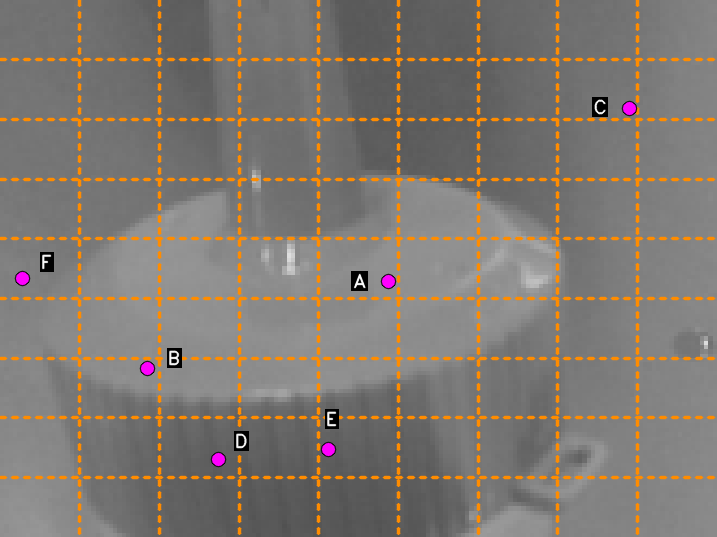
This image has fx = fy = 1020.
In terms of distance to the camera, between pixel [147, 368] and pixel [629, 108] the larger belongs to pixel [629, 108].
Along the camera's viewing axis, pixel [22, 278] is 370 millimeters out.
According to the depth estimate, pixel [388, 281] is 101 millimeters from the camera.
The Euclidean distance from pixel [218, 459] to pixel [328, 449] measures 10 millimeters.
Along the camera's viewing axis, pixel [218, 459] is 91 millimeters out.
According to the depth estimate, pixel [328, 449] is 90 millimeters from the camera.
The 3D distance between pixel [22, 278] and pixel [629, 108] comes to 218 millimeters.
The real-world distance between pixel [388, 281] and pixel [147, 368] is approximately 25 millimeters.
